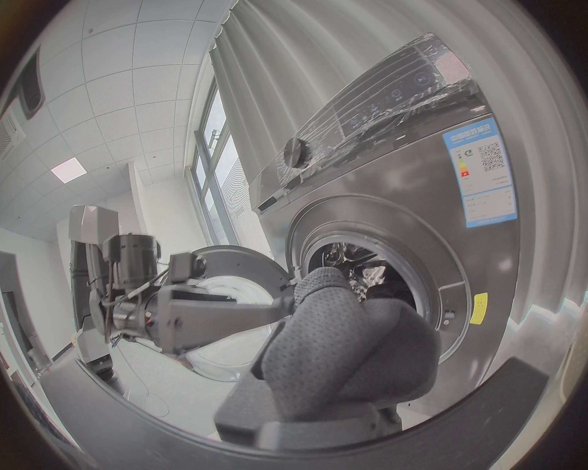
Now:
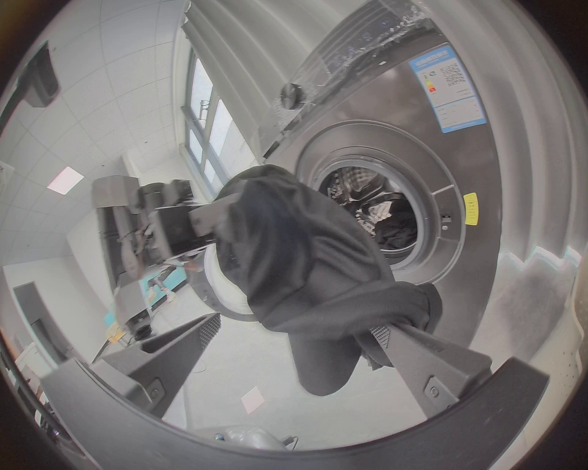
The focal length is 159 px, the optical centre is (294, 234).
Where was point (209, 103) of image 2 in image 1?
[221, 134]
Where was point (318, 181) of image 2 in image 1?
[313, 249]
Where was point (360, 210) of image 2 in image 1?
[353, 271]
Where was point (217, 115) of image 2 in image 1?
[227, 147]
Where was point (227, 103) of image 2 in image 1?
[235, 140]
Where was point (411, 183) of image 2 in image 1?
[416, 273]
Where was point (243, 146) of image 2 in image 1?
[244, 184]
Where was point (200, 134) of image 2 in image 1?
[207, 162]
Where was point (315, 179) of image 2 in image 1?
[309, 247]
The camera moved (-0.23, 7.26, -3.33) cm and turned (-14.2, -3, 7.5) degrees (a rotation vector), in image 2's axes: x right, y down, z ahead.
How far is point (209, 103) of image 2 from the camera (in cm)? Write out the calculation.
Match in image 1: (221, 134)
Lens distortion: too large to triangulate
Depth by eye ≈ 154.2 cm
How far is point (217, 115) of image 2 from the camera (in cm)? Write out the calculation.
Match in image 1: (227, 147)
Lens distortion: too large to triangulate
Depth by eye ≈ 167.2 cm
